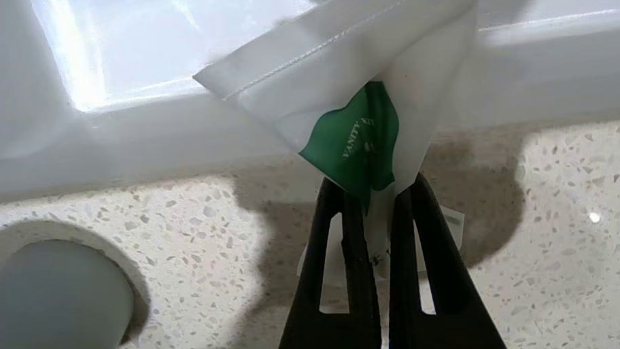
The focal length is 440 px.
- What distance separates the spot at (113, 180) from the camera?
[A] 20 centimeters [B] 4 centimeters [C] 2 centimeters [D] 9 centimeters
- A
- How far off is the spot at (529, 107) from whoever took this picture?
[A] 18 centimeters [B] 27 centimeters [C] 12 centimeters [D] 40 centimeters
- A
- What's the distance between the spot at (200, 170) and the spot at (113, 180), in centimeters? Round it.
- 4 centimeters
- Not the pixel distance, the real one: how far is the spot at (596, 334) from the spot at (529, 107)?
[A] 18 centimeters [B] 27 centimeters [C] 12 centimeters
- C
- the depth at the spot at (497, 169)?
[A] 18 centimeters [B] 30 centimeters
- A
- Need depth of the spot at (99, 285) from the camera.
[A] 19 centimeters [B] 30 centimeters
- A
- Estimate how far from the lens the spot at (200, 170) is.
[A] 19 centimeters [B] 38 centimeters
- A
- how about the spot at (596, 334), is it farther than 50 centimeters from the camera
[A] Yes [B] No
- B
